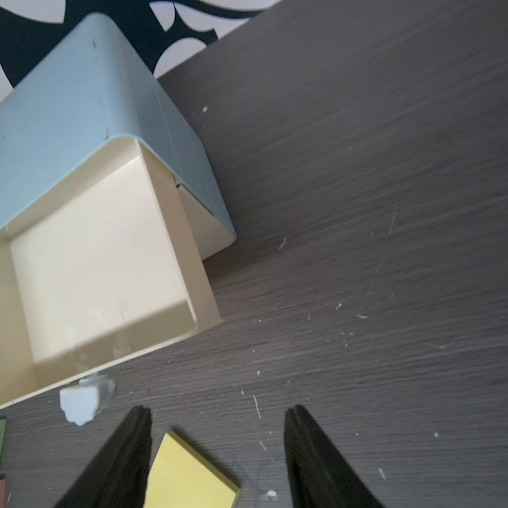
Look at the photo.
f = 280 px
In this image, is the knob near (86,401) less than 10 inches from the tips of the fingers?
yes

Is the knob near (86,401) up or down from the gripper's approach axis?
down

